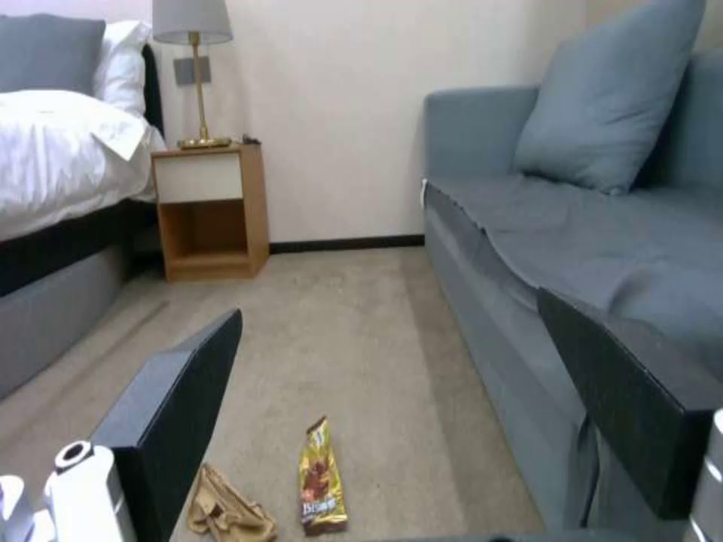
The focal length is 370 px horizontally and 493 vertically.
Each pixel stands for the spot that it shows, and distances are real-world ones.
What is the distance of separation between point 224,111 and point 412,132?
939 mm

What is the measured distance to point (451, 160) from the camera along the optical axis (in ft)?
5.607

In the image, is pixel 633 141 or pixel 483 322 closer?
pixel 483 322

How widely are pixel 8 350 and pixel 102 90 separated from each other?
0.976 metres

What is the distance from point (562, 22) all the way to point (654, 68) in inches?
33.52

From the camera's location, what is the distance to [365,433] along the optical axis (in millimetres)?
786

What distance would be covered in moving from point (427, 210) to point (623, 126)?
0.654m

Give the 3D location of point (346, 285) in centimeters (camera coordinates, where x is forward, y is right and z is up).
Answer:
(154.1, -6.3, -5.9)

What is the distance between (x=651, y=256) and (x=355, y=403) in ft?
1.992

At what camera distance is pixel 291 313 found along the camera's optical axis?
4.339 feet

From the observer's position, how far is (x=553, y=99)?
138.9 cm

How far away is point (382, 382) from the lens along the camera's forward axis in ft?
3.073

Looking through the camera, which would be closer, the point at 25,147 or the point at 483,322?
the point at 483,322

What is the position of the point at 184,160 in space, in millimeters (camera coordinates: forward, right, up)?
(1549, -742, 334)

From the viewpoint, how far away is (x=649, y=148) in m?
1.045

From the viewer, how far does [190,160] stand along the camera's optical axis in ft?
5.084

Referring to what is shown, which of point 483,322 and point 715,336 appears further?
point 483,322

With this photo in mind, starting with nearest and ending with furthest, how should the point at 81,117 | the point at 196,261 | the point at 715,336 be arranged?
the point at 715,336, the point at 81,117, the point at 196,261

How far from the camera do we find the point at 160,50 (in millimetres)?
1780

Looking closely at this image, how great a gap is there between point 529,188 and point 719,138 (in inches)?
18.11

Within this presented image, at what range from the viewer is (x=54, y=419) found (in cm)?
87.6

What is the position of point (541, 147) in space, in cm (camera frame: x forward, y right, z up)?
(137.5, 66.9, 33.2)

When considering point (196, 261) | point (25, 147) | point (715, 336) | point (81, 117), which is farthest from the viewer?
point (196, 261)
